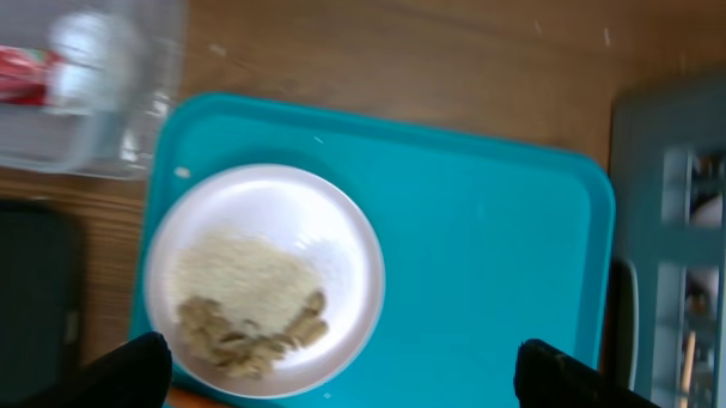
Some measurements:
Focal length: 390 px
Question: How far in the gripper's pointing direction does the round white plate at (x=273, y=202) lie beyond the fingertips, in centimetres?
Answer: 22.5 centimetres

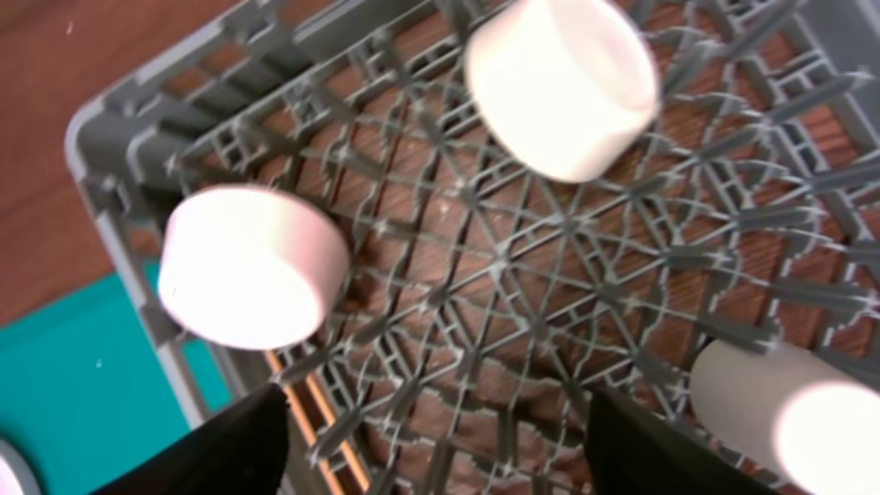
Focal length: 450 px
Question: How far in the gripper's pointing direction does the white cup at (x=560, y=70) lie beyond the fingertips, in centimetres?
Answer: 16.6 centimetres

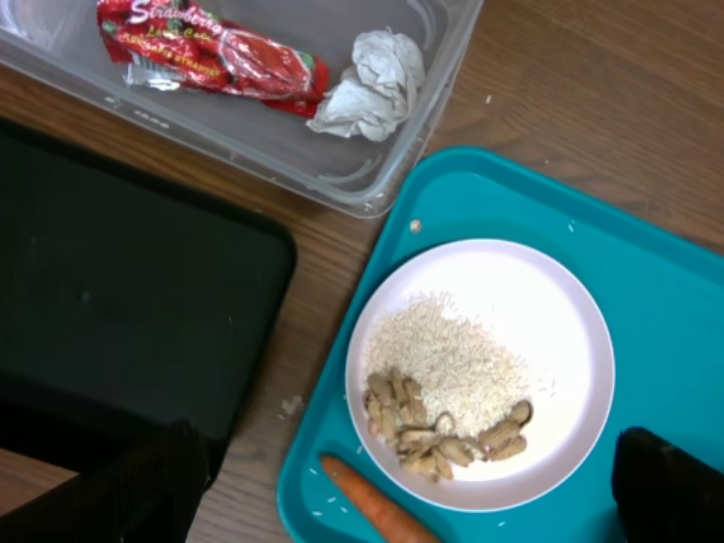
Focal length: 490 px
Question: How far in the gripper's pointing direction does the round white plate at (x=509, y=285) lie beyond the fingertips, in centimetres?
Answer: 24.0 centimetres

